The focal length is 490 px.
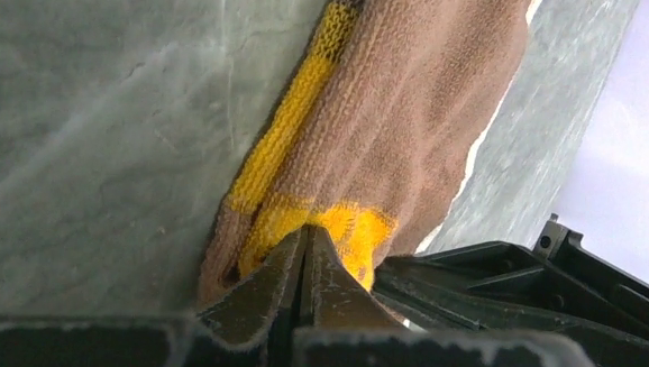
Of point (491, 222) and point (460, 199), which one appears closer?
point (460, 199)

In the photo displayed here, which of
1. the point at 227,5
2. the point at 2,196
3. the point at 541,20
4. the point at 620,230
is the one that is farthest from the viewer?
the point at 620,230

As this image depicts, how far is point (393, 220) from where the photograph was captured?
17.6 centimetres

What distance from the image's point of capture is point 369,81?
124 millimetres

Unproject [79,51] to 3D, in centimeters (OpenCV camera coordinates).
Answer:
(-4.1, -2.2, 8.0)

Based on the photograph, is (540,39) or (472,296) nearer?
(472,296)

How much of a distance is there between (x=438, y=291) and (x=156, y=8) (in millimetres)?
145

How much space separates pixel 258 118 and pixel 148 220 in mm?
36

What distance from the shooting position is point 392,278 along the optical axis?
0.189 metres

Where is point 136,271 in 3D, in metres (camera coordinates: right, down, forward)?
(-0.042, 0.020, 0.110)

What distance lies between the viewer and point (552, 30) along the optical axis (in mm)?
306

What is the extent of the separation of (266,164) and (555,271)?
0.145 meters

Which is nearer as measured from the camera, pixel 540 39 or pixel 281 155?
pixel 281 155

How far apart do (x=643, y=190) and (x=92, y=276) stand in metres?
0.749

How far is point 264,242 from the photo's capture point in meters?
0.127

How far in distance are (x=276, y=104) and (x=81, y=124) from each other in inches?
2.00

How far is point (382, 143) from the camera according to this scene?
0.150 m

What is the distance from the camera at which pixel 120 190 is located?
0.098 metres

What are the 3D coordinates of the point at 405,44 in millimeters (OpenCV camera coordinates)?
(22, -37, 128)

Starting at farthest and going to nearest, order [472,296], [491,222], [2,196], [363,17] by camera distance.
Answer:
[491,222] → [472,296] → [363,17] → [2,196]

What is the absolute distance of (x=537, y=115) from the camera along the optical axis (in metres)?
0.368

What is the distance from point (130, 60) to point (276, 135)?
4.4 cm

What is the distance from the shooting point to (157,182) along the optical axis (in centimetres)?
10.4
